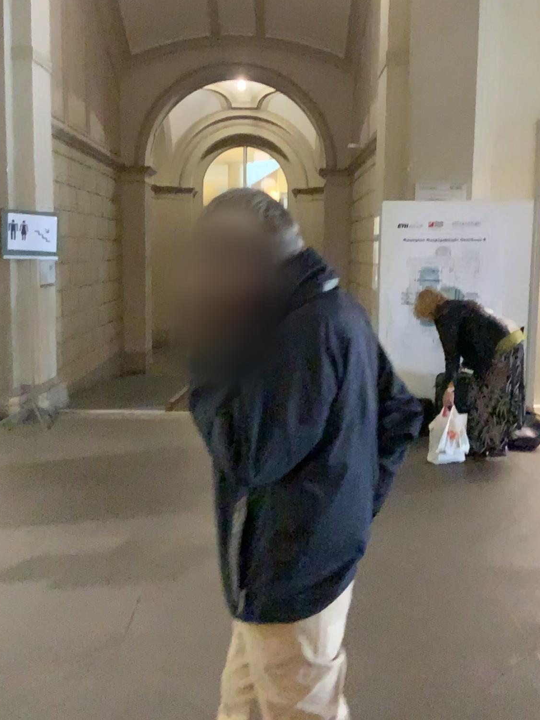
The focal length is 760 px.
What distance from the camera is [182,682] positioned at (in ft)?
8.97

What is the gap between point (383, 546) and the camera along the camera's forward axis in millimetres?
4043

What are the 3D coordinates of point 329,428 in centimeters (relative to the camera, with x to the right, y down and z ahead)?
(11, 13, 143)

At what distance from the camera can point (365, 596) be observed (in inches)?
135

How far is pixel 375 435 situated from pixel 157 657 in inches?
68.2

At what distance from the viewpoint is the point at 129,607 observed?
3.29 meters

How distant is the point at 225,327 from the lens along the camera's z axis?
1485 mm

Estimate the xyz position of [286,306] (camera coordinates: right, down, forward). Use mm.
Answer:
(32, -105, 1491)

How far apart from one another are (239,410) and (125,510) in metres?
3.27

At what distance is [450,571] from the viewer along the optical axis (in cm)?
371

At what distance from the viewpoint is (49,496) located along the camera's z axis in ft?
15.3

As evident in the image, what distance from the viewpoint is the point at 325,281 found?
1.52 meters

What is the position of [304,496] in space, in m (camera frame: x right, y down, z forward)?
(0.07, 0.26, 1.45)

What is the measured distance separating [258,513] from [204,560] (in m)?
2.41

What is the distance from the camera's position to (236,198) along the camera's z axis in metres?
1.49
